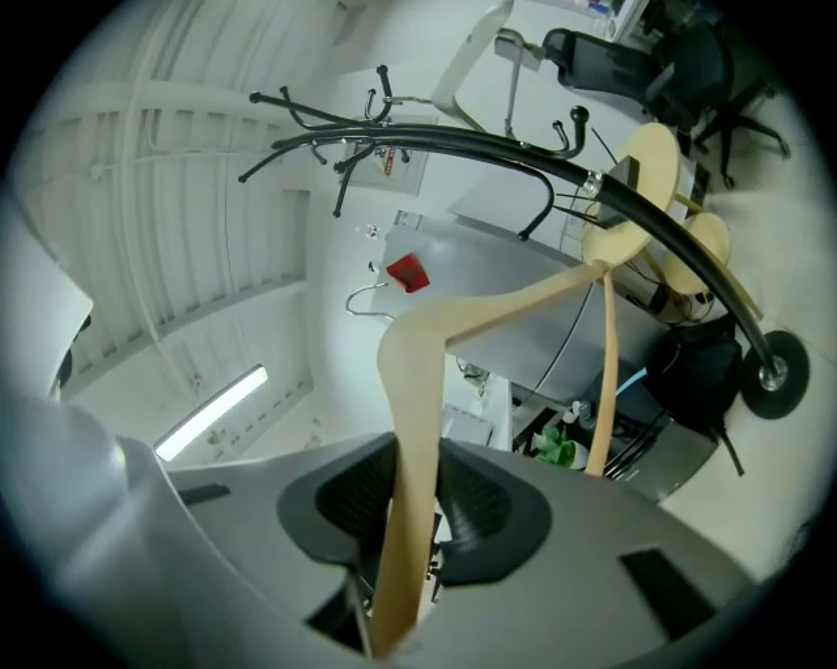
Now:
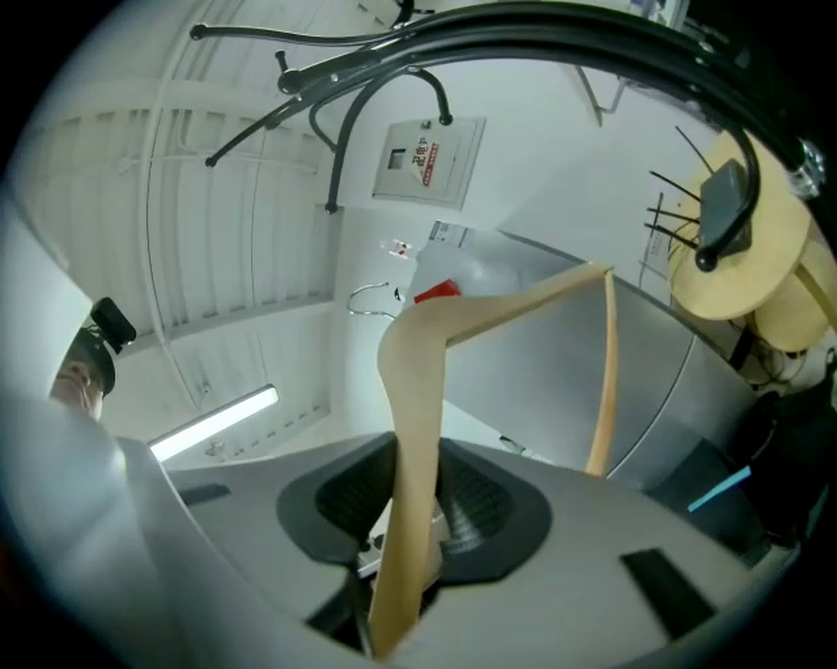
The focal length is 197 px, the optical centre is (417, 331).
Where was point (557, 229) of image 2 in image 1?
[493, 209]
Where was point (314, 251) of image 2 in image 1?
[284, 235]
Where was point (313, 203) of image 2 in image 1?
[280, 189]
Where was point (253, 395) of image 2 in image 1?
[241, 379]
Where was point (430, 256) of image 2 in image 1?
[397, 237]
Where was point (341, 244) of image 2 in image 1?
[310, 227]
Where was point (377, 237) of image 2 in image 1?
[344, 218]
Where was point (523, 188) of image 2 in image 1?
[467, 178]
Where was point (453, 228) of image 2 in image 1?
[411, 215]
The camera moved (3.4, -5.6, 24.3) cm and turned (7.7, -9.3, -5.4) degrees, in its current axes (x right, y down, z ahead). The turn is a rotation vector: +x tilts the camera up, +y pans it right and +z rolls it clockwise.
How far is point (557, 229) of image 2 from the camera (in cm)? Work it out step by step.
Match in image 1: (493, 209)
Lens distortion: too large to triangulate
Depth by eye ≈ 62.3 cm
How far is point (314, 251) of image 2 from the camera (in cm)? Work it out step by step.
Match in image 1: (284, 235)
Lens distortion: too large to triangulate
Depth by eye ≈ 168.5 cm
